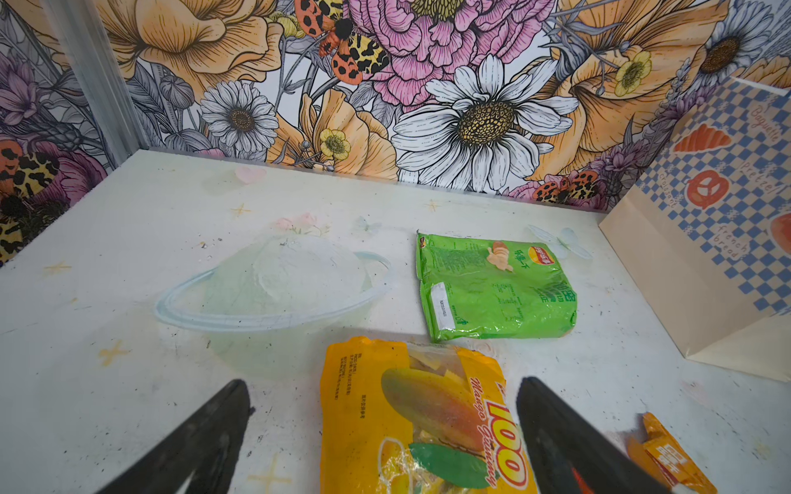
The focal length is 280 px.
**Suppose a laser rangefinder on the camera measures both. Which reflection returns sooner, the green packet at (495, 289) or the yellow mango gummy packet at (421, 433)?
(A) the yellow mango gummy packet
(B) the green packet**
(A) the yellow mango gummy packet

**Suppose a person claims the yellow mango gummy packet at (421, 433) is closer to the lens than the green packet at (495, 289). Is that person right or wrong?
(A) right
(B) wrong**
(A) right

